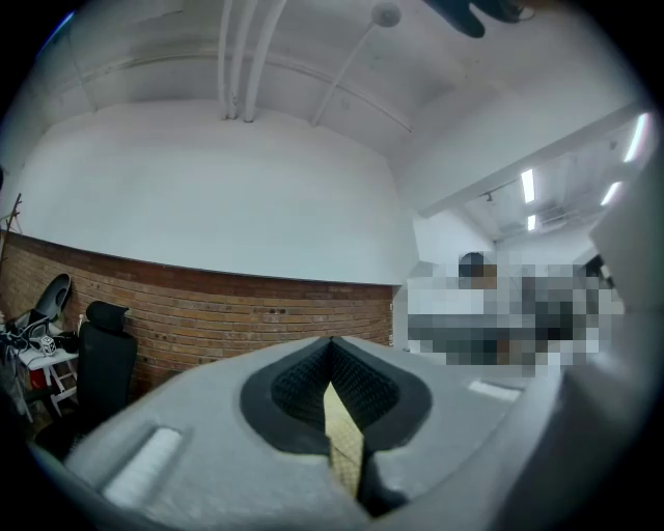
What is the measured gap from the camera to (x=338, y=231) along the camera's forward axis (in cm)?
122.5

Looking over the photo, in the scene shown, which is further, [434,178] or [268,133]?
[434,178]

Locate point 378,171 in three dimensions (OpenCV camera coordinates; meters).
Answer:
(0.543, -1.086, 1.663)

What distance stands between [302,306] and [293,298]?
0.093m

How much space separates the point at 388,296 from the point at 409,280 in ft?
0.847

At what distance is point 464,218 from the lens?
2.891 meters

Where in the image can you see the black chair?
[103, 358]

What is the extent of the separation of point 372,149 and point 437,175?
937 mm

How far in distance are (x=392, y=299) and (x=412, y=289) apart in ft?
0.723

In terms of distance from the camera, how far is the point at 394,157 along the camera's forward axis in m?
1.741

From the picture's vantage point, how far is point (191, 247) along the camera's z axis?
74.7cm

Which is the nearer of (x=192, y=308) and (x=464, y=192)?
(x=192, y=308)

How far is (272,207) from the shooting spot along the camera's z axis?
1.021m

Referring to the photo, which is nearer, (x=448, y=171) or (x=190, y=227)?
(x=190, y=227)

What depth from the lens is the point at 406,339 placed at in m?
1.301

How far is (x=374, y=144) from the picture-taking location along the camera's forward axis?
167.9 centimetres

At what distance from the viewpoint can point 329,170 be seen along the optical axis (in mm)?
1324

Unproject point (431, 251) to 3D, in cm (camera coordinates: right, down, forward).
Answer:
(98.8, -11.6, 141.4)
